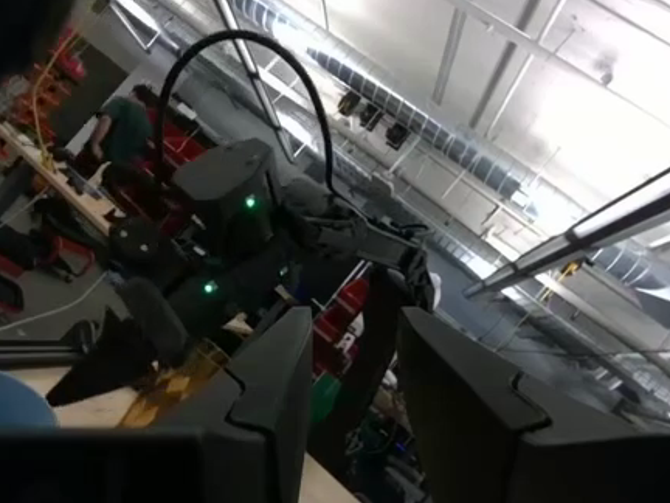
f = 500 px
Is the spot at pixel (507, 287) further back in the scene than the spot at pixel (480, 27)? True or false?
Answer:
True.
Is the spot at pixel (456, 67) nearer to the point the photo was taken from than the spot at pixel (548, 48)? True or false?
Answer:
False.
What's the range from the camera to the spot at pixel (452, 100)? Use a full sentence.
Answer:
The distance from the camera to the spot at pixel (452, 100) comes out to 3.69 metres.
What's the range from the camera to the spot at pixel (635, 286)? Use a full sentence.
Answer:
The spot at pixel (635, 286) appears at a camera distance of 3.32 metres.
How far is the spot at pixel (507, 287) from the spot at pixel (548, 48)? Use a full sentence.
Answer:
The actual distance between the spot at pixel (507, 287) and the spot at pixel (548, 48) is close to 2.29 metres.
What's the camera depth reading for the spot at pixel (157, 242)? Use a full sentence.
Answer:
The spot at pixel (157, 242) sits 0.38 metres from the camera.
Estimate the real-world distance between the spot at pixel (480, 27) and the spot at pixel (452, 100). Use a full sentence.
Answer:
The straight-line distance between the spot at pixel (480, 27) and the spot at pixel (452, 100) is 0.82 metres.
